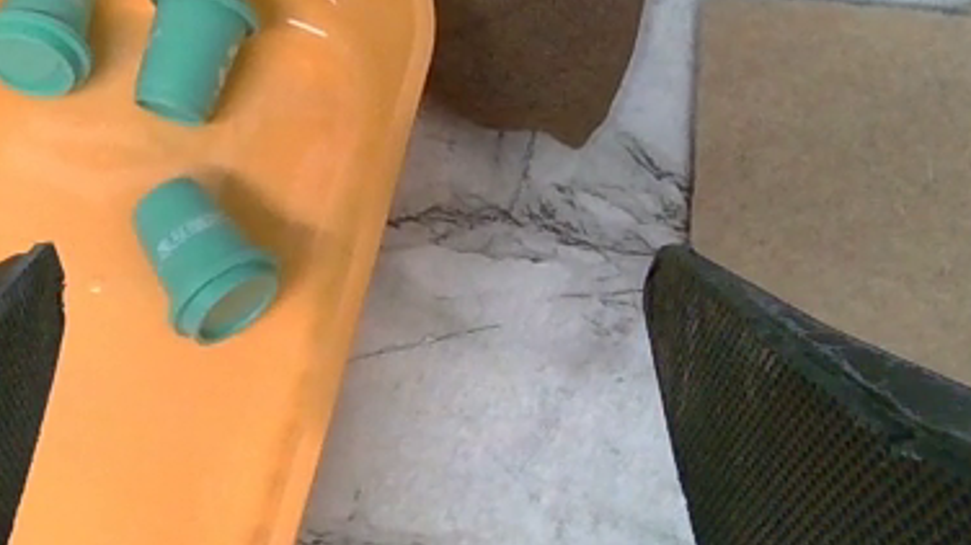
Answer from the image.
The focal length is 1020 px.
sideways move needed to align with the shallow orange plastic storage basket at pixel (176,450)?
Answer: Left by 5.1 centimeters.
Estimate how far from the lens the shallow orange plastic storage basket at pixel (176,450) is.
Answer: Approx. 29.9 centimeters.
